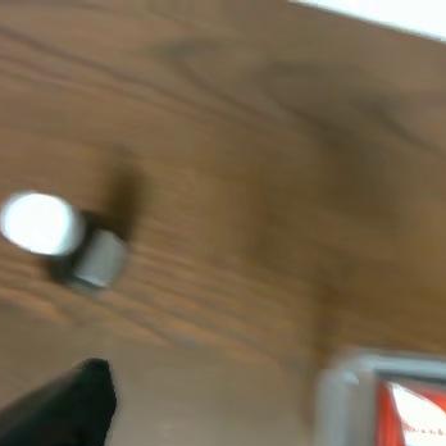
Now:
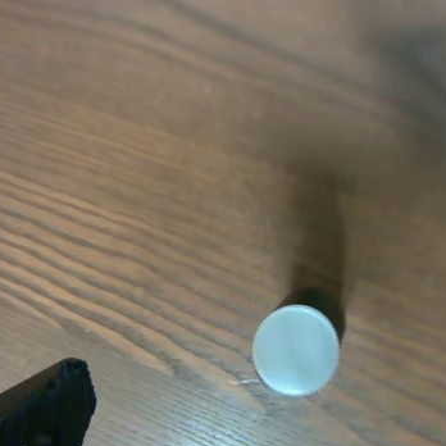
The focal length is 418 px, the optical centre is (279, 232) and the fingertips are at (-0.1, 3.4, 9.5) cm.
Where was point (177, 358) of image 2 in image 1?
out of view
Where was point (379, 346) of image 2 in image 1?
[156, 262]
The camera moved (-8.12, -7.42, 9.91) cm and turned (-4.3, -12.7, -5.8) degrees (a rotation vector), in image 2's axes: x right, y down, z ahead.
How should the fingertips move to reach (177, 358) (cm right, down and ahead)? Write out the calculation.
Same point in image 1: out of view, so can't triangulate
Estimated depth ≈ 25.3 cm
Right of the camera = (x − centre x) × depth ÷ focal length = (177 − 279) × 25.3 ÷ 418 = -6.2 cm
Down from the camera = (y − centre y) × depth ÷ focal length = (358 − 232) × 25.3 ÷ 418 = 7.6 cm
From the fingertips = (right, down, depth) − fingertips = (-6.2, 7.6, 25.3) − (-0.1, 3.4, 9.5) = (-6.1, 4.2, 15.8) cm
Between the fingers? no
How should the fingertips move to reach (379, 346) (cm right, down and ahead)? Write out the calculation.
Same point in image 1: (156, 262)
Lens distortion: small
With the camera's turn undone = (156, 262) rotated by (4.3, 12.7, 5.8) degrees = (251, 222)
Parallax in x = 251 − 379 = -128 px
Pixels from centre = 251 − 279 = -28 px
Depth = (focal length × move right − pixels from centre × move ahead) ÷ parallax = (418 × (-8.12) − (-28) × 9.91) ÷ (-128) = (-3394.16 − (-277.48)) ÷ (-128) = -3116.68 ÷ (-128) = 24.3 cm
Right of the camera = (x − centre x) × depth ÷ focal length = (379 − 279) × 24.3 ÷ 418 = 5.8 cm
Down from the camera = (y − centre y) × depth ÷ focal length = (346 − 232) × 24.3 ÷ 418 = 6.6 cm
From the fingertips = (right, down, depth) − fingertips = (5.8, 6.6, 24.3) − (-0.1, 3.4, 9.5) = (5.9, 3.2, 14.8) cm
Between the fingers? no
